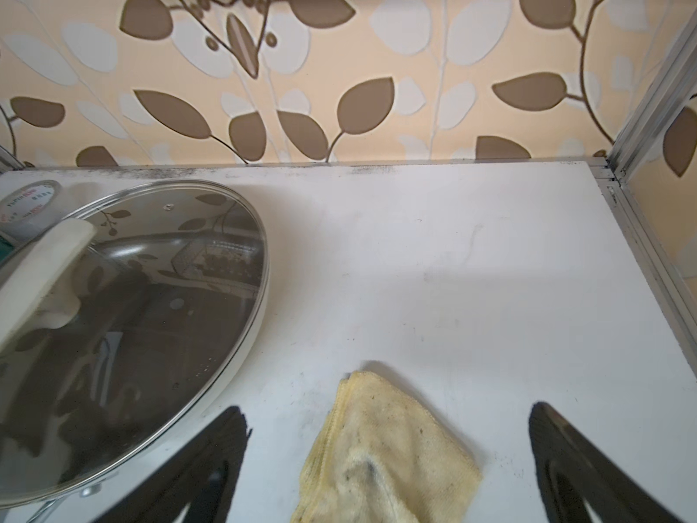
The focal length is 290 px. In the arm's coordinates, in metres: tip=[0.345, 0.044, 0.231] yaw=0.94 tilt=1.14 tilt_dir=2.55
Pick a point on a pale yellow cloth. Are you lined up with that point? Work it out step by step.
Pale yellow cloth: at (387, 469)
Where the gripper would land if lowered straight down: (399, 476)
Gap right in the image: about -0.010 m
Gap up in the image: about 0.004 m
Image right, in the arm's axes = (cos(yaw), sin(yaw)) = (cos(0.94), sin(0.94)) = (0.590, 0.808)
Image up, in the arm's axes = (-sin(yaw), cos(yaw)) = (-0.808, 0.590)
Move = gap right * image right + gap up * image up = -0.010 * (0.590, 0.808) + 0.004 * (-0.808, 0.590) = (-0.009, -0.006) m
Target = tip + move = (0.345, 0.044) + (-0.009, -0.006) = (0.336, 0.038) m
Length of the move = sqrt((-0.009)^2 + (-0.006)^2) = 0.011 m
Lined up (within 0.02 m)? 0.011 < 0.02, so yes
